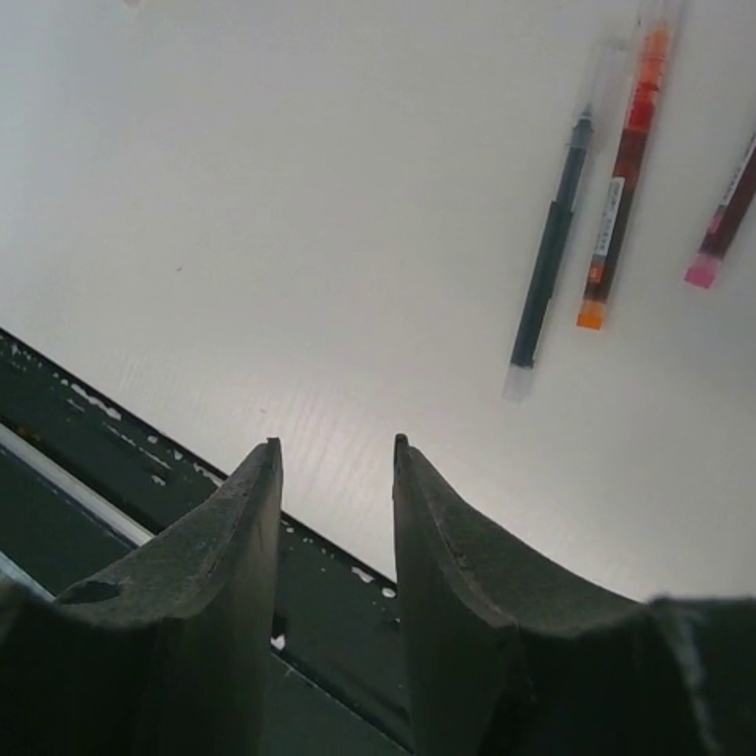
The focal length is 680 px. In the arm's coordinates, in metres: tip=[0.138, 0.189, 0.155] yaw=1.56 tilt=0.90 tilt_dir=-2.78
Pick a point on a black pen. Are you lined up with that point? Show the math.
Black pen: pixel (610, 55)
Going straight down, the gripper lands at: (489, 395)
Offset right in the image ≈ 0.045 m
Offset up in the image ≈ 0.133 m
Image right, in the arm's axes = (cos(yaw), sin(yaw)) = (cos(1.56), sin(1.56)) = (0.011, 1.000)
Image up, in the arm's axes = (-sin(yaw), cos(yaw)) = (-1.000, 0.011)
Move = offset right · image right + offset up · image up = 0.045 · (0.011, 1.000) + 0.133 · (-1.000, 0.011) = (-0.133, 0.046) m
Goal = tip + move = (0.138, 0.189) + (-0.133, 0.046) = (0.005, 0.235) m
Distance to move = √((-0.133)² + 0.046²) = 0.141 m
Lined up (within 0.02 m)? 0.141 ≥ 0.02, so no
